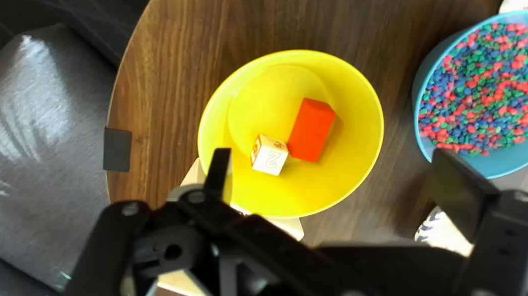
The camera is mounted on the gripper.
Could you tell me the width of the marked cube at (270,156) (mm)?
37 mm
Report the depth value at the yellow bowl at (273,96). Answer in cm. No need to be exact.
39 cm
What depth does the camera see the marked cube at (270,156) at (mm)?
384 mm
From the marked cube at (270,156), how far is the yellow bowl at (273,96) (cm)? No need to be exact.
6 cm
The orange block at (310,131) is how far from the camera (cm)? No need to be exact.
38 cm
